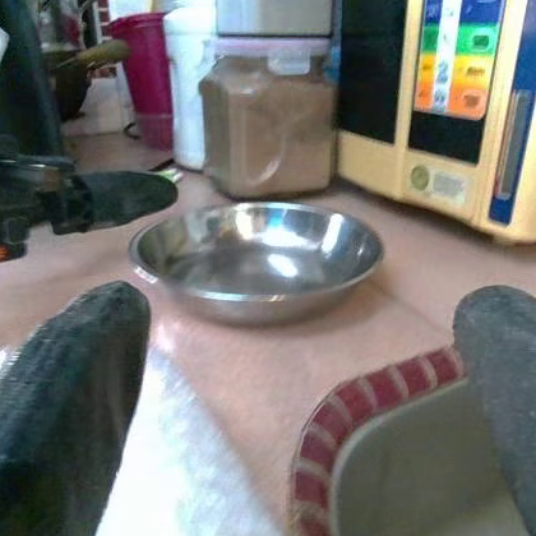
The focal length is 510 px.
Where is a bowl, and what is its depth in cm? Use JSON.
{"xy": [254, 253], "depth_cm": 37.2}
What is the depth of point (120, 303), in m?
0.09
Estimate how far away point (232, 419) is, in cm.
22.6
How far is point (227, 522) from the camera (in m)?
0.15
